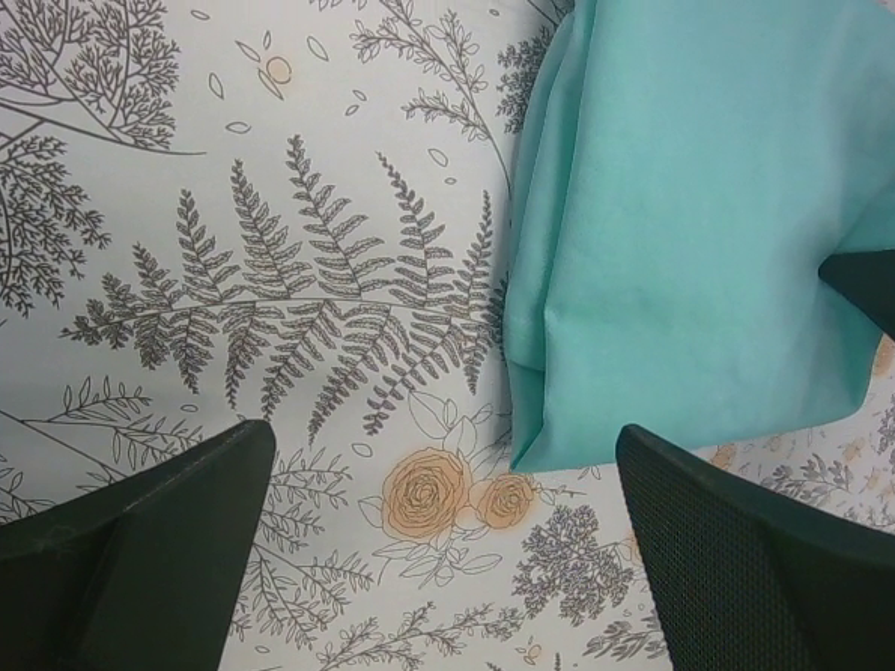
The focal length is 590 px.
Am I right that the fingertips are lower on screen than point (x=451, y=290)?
Yes.
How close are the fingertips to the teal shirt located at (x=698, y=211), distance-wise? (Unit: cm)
16.1 centimetres.
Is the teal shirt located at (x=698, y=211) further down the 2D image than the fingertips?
No.
